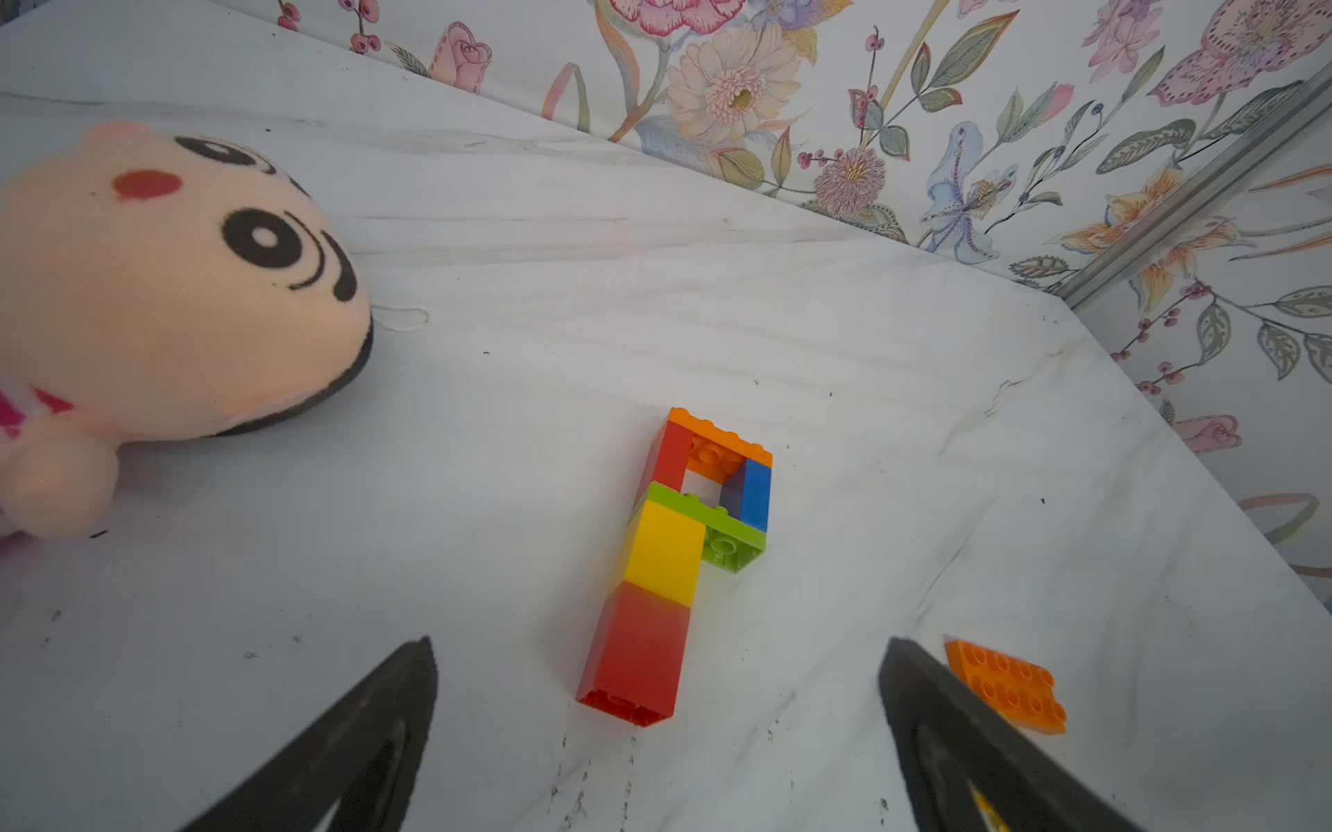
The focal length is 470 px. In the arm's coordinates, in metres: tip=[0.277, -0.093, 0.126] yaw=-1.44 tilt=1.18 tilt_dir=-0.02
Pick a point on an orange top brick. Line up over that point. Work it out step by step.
Orange top brick: pixel (1015, 686)
Where the gripper would land: (555, 738)
Offset right in the picture: about 0.249 m
Offset up in the picture: about 0.029 m
Picture right, in the arm's axes = (cos(yaw), sin(yaw)) = (cos(-1.44), sin(-1.44)) = (0.130, -0.991)
Picture up, in the arm's axes = (-sin(yaw), cos(yaw)) = (0.991, 0.130)
Move = offset right * picture right + offset up * picture up = 0.249 * (0.130, -0.991) + 0.029 * (0.991, 0.130) = (0.061, -0.243) m
Target = tip + move = (0.277, -0.093) + (0.061, -0.243) = (0.338, -0.336) m
Length of the move = sqrt(0.061^2 + (-0.243)^2) = 0.251 m
Lined up to begin with (within 0.02 m)? 0.251 >= 0.02, so no
